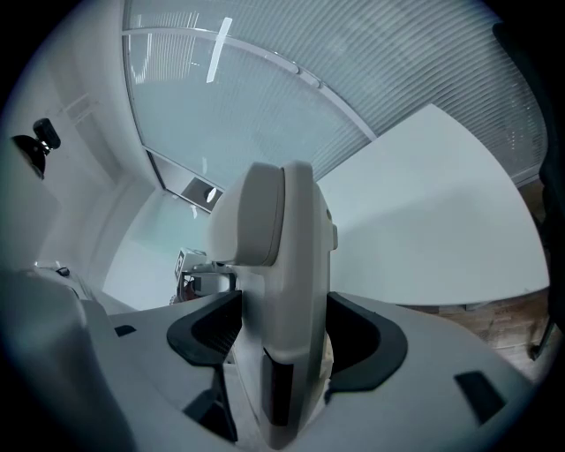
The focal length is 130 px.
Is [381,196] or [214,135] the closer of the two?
[381,196]

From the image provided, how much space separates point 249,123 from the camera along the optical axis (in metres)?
0.603

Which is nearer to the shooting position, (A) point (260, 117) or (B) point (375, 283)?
(B) point (375, 283)

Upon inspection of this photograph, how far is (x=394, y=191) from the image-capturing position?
11.64 inches

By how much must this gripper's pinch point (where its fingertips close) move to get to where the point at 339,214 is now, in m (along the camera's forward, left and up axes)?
(0.364, -0.215, 0.092)

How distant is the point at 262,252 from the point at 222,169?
1124 millimetres

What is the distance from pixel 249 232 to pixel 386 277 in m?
0.301

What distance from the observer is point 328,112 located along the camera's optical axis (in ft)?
1.526

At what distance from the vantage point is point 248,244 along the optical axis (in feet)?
0.223

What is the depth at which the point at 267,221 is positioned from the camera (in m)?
0.070

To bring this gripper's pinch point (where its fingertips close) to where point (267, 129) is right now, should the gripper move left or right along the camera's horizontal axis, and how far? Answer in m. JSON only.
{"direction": "left", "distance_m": 0.073}

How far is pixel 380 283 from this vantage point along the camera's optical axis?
0.763ft

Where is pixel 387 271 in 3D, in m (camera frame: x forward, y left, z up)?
(0.232, -0.220, -0.099)

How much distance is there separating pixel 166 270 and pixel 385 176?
2.383m

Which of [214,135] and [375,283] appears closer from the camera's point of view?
[375,283]

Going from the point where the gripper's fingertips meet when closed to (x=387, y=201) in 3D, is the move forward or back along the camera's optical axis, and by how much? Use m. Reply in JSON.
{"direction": "forward", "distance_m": 0.197}

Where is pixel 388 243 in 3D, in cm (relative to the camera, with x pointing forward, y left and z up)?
(25.8, -24.2, -4.3)

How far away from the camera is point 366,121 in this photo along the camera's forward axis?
1.424 feet

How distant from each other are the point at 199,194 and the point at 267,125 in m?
2.089

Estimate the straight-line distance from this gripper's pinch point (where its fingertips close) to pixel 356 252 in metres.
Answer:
0.303

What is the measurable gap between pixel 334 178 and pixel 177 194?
2279mm

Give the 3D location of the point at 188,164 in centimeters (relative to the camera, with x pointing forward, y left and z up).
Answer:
(101.2, 86.7, 54.9)

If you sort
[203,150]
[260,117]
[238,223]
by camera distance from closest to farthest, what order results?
[238,223], [260,117], [203,150]

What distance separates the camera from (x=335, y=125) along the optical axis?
50.5 cm

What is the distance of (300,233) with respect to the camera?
2.74 inches

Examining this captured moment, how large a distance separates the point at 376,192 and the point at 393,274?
0.812ft

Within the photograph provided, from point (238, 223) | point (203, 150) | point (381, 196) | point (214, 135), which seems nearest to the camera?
point (238, 223)
